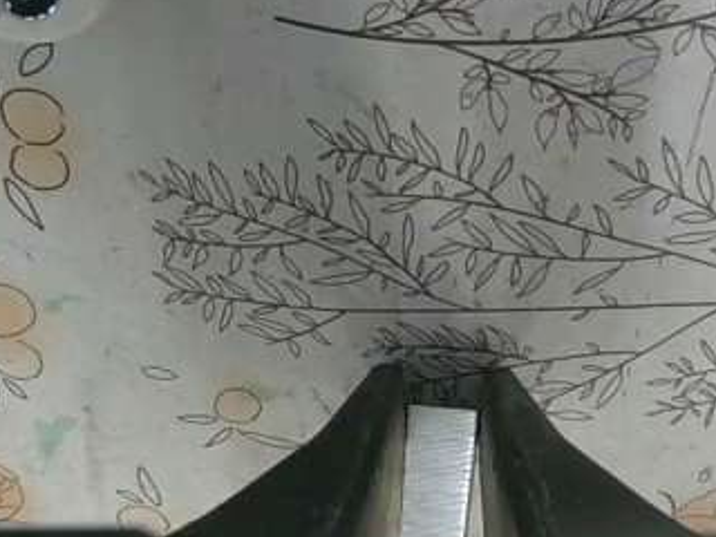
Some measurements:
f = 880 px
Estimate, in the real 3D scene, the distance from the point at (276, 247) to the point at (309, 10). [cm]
approximately 3.8 cm
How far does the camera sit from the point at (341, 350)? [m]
approximately 0.150 m
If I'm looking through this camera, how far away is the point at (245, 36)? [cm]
approximately 12.5 cm
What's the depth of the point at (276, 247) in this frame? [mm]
approximately 141 mm
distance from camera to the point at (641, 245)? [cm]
approximately 13.4 cm
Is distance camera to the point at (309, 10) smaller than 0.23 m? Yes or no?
yes
